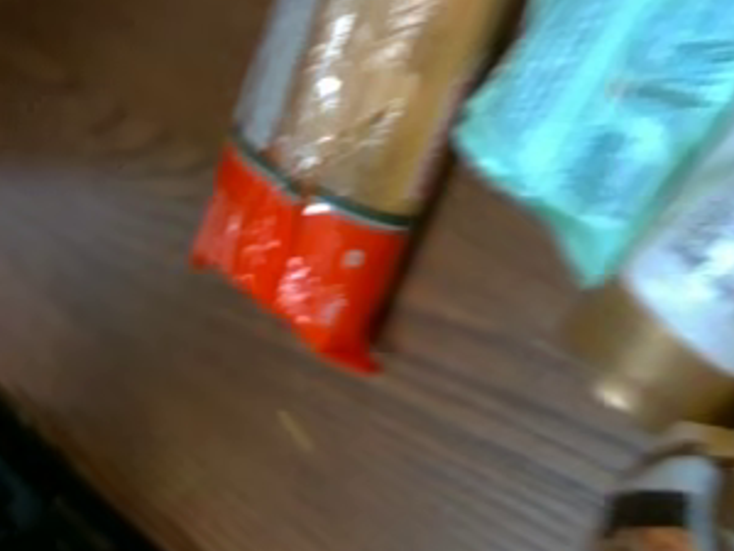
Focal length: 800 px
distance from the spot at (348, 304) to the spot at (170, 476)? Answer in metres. ~0.176 m
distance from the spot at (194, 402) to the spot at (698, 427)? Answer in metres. ~0.246 m
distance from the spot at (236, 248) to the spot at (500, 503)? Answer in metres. ~0.131 m
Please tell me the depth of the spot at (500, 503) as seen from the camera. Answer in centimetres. 28.2 cm, roughly.
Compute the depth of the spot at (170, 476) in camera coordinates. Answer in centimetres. 39.7 cm or so.
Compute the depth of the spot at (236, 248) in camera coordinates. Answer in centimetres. Looks like 28.4 cm.
